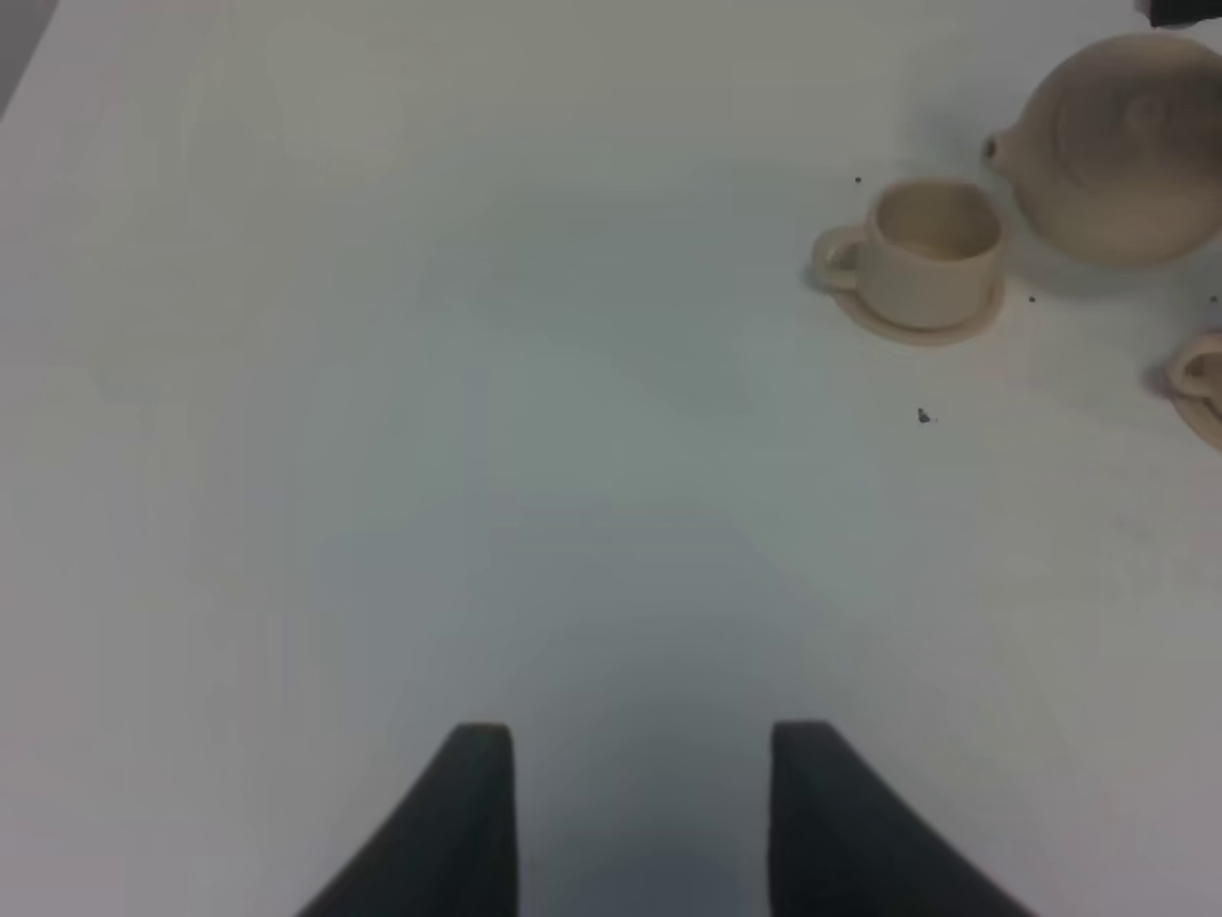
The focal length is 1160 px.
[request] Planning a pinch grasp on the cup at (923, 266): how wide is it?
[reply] ~7.4 cm
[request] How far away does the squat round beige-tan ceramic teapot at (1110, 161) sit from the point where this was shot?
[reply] ~43.8 cm
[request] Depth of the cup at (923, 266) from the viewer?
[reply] ~45.5 cm
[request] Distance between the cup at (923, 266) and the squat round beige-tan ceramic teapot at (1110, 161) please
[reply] ~7.6 cm
